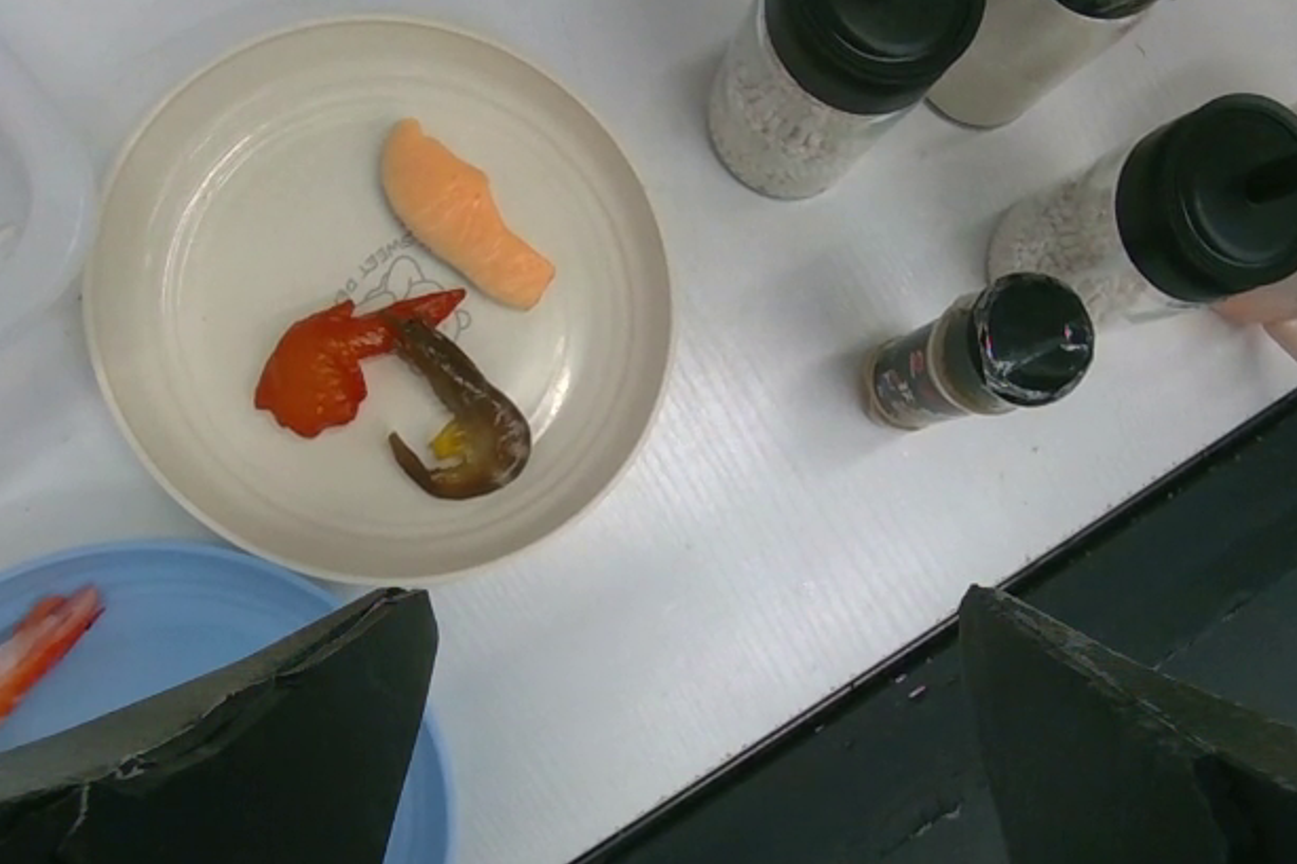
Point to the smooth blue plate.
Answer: <237, 617>
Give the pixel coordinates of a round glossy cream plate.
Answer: <176, 298>
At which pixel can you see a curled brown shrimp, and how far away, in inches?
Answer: <457, 415>, 13.2 in
